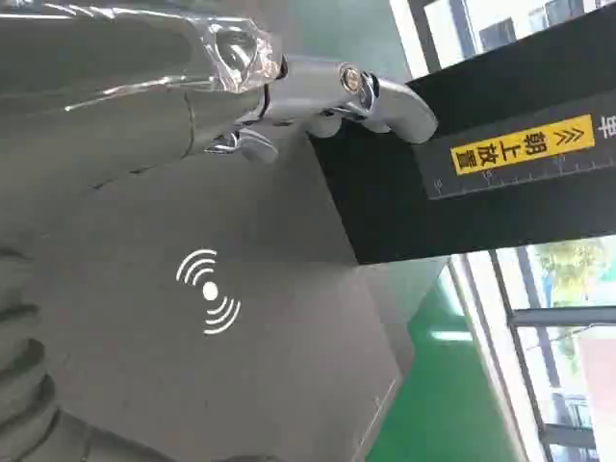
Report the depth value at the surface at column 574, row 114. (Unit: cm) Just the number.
25.9

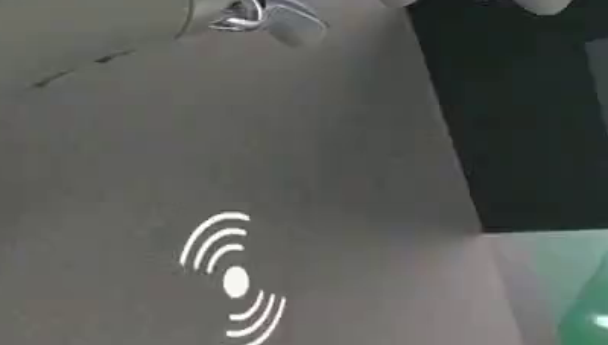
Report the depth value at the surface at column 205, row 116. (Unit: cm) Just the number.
25.1

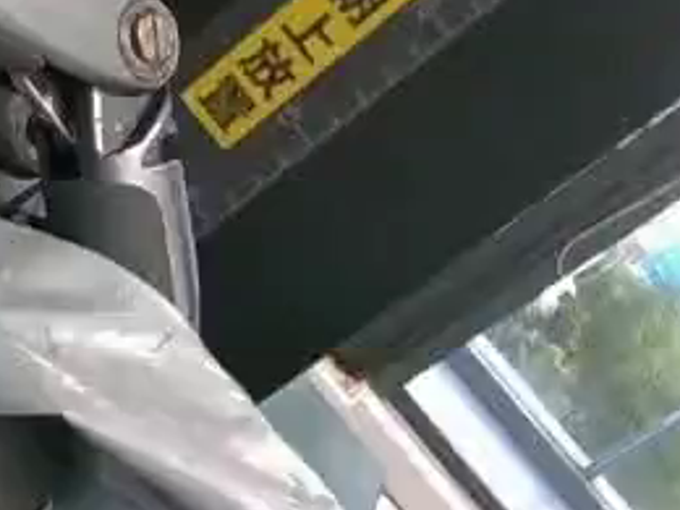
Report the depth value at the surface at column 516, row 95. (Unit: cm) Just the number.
32.6

